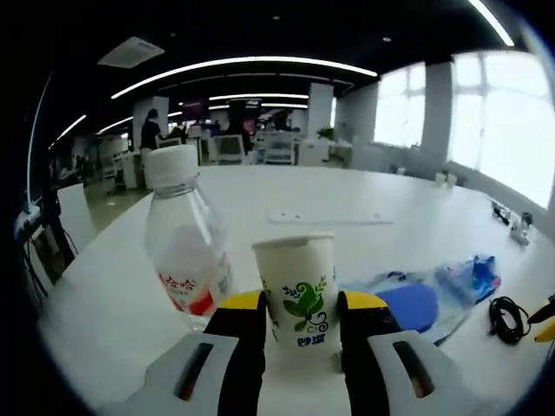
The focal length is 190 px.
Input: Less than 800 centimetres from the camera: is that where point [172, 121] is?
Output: yes
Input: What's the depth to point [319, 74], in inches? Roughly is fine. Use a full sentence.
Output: The distance between the lens and point [319, 74] is 157 inches.
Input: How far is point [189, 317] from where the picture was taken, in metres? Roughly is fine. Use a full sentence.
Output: Point [189, 317] appears at a camera distance of 0.11 metres.
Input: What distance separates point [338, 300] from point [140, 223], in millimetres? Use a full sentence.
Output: Measured in 3D, the distance from point [338, 300] to point [140, 223] is 458 millimetres.
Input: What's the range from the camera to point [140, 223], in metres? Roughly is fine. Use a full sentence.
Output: Seen from the camera, point [140, 223] lies at a depth of 0.36 metres.
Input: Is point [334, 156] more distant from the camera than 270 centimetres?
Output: yes
